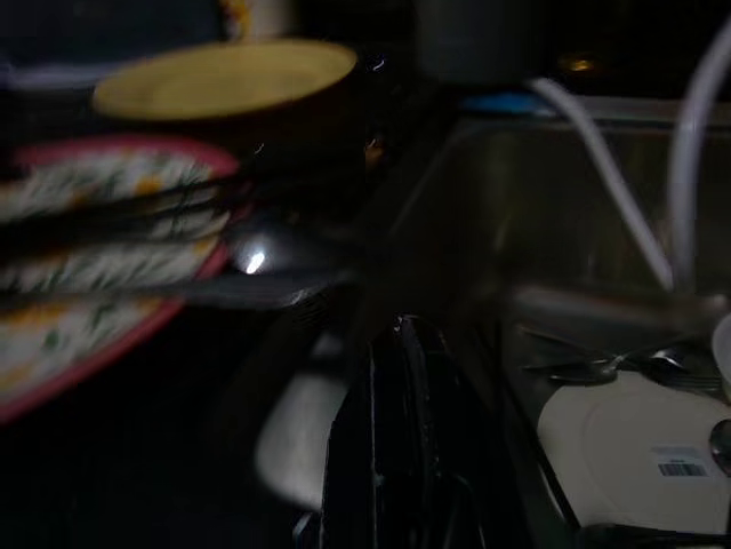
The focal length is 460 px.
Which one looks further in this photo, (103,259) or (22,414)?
(103,259)

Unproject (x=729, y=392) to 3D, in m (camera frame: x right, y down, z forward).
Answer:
(0.287, 0.099, 0.364)

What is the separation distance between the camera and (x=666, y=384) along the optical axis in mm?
388

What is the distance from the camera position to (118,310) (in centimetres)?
16.5

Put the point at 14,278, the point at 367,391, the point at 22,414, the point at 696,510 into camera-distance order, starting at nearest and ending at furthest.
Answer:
1. the point at 367,391
2. the point at 22,414
3. the point at 14,278
4. the point at 696,510

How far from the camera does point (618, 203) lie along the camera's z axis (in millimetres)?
361

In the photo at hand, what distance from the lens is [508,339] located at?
43.7cm

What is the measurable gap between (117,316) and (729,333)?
447 mm

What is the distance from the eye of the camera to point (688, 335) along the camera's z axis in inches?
16.26

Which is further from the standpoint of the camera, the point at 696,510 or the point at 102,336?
the point at 696,510

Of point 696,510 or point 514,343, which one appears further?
point 514,343

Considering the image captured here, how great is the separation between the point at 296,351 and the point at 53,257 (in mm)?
116

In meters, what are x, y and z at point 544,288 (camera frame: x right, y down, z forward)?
(0.169, 0.020, 0.439)

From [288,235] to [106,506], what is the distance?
0.356 feet

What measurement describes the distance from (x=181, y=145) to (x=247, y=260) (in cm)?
14.6

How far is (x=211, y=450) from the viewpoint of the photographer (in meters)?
0.14

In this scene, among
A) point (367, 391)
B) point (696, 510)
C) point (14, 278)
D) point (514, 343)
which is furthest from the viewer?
point (514, 343)

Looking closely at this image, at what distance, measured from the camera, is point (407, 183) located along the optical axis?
1.034 feet

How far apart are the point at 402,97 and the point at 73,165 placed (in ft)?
0.85

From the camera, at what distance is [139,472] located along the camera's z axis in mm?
128

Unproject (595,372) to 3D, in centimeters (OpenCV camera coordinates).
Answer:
(20.5, 9.3, 41.2)

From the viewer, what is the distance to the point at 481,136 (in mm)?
390

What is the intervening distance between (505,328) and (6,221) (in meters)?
0.39
